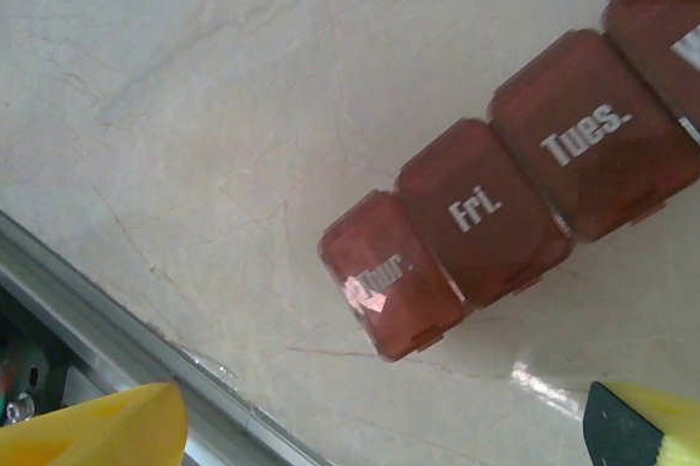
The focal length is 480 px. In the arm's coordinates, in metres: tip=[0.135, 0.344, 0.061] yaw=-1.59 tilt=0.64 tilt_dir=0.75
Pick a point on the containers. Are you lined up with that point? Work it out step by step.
Containers: pixel (542, 189)
Spot straight below the gripper: (463, 346)
Error right in the image ≈ 0.026 m
Error up in the image ≈ 0.043 m
Image right, in the arm's axes = (cos(yaw), sin(yaw)) = (cos(-1.59), sin(-1.59)) = (-0.019, -1.000)
Image up, in the arm's axes = (-sin(yaw), cos(yaw)) = (1.000, -0.019)
Move = error right * image right + error up * image up = 0.026 * (-0.019, -1.000) + 0.043 * (1.000, -0.019) = (0.043, -0.027) m
Target = tip + move = (0.135, 0.344) + (0.043, -0.027) = (0.178, 0.317) m
Length of the move = sqrt(0.043^2 + (-0.027)^2) = 0.051 m
Lined up (within 0.02 m)? 0.051 >= 0.02, so no
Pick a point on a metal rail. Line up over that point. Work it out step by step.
Metal rail: pixel (116, 335)
Spot straight below the gripper: (463, 346)
Error right in the image ≈ -0.159 m
Error up in the image ≈ -0.013 m, ignoring height (the point only appears above the landing spot because of the viewpoint)
Image right, in the arm's axes = (cos(yaw), sin(yaw)) = (cos(-1.59), sin(-1.59)) = (-0.019, -1.000)
Image up, in the arm's axes = (-sin(yaw), cos(yaw)) = (1.000, -0.019)
Move = error right * image right + error up * image up = -0.159 * (-0.019, -1.000) + (-0.013) * (1.000, -0.019) = (-0.010, 0.159) m
Target = tip + move = (0.135, 0.344) + (-0.010, 0.159) = (0.125, 0.503) m
Length of the move = sqrt((-0.010)^2 + 0.159^2) = 0.159 m
Already lined up (within 0.02 m)? 0.159 >= 0.02, so no
